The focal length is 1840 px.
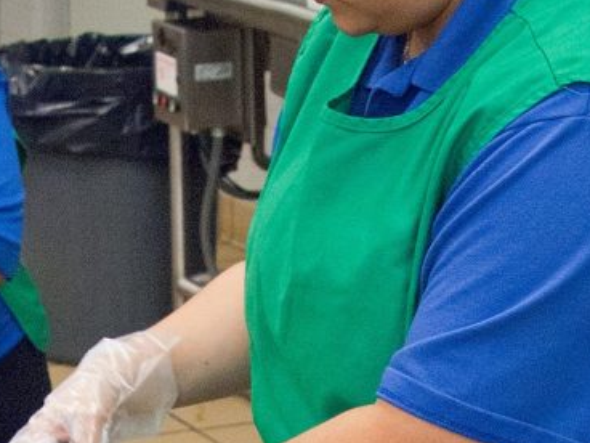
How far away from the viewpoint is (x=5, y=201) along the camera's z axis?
8.16 feet

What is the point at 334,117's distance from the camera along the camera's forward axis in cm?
165

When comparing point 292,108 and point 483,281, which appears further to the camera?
point 292,108

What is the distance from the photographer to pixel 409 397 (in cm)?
142

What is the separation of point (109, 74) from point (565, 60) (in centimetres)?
355

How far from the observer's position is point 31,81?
4.89 meters

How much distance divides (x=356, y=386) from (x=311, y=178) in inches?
7.5

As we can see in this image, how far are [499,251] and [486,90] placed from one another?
15 cm

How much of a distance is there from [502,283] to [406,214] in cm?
16

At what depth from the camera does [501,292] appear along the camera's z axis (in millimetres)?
1400

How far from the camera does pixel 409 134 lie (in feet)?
5.13

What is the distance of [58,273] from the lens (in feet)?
16.8

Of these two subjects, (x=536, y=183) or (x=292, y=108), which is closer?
(x=536, y=183)

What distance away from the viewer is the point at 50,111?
16.2ft

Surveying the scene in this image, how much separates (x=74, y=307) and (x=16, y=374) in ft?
8.20

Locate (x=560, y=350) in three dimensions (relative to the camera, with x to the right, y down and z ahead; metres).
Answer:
(0.20, 0.10, 1.40)

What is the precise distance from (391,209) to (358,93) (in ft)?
0.64

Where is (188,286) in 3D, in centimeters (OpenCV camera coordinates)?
(-29, 18, 496)

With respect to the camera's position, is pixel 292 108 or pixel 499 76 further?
pixel 292 108

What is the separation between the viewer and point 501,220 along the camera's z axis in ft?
4.62

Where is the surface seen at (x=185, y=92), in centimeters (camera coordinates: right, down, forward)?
(-28, -33, 468)
